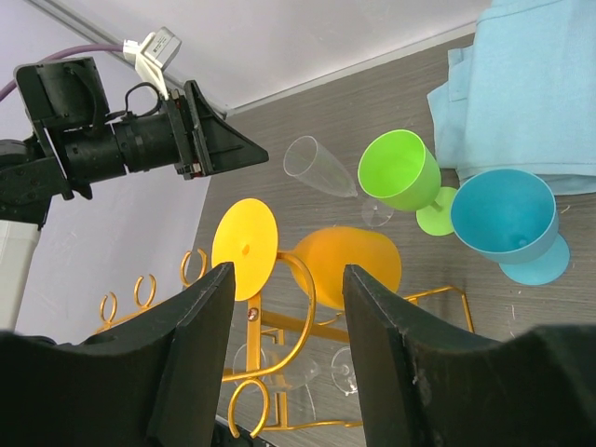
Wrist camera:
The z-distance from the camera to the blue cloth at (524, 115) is 44.3cm.
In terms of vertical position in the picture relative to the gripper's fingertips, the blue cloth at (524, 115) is further up.
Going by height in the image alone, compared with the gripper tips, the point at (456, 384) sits lower.
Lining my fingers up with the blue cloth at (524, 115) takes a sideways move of 28.6cm right.
